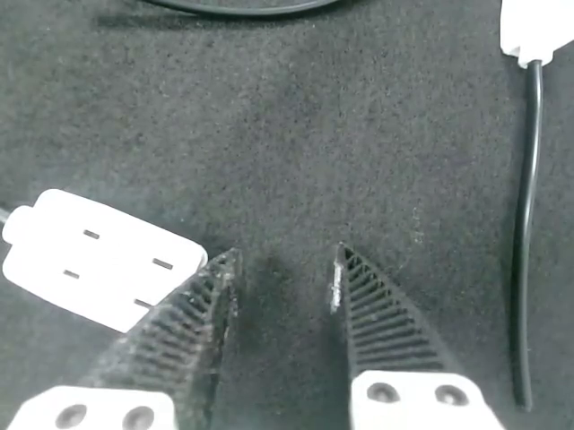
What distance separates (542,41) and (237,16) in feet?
0.38

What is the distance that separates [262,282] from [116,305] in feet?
0.15

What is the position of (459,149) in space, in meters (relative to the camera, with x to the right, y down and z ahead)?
(0.068, -0.023, 0.156)

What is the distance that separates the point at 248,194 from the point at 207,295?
0.154 feet

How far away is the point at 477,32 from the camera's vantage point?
0.16 metres

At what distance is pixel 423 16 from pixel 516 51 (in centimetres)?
4.0

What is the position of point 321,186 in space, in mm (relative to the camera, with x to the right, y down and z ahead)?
(14, -8, 146)

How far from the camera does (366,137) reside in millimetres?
151

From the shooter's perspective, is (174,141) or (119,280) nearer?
(119,280)

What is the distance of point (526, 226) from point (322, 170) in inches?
3.13

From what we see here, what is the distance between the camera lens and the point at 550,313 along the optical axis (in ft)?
0.50

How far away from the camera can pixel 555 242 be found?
15.7cm

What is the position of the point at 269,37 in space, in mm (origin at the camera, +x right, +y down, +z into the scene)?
(-5, -63, 150)

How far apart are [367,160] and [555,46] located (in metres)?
0.08

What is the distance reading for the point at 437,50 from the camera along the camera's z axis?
0.16m

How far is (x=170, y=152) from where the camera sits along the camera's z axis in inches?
5.46

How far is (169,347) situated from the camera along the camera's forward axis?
87 millimetres

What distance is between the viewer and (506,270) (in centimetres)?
15.3

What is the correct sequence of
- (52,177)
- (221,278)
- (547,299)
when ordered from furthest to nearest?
(547,299) → (52,177) → (221,278)

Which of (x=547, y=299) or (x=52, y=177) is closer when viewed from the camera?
(x=52, y=177)

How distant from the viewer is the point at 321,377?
137 mm

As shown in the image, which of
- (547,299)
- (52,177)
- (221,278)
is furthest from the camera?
(547,299)
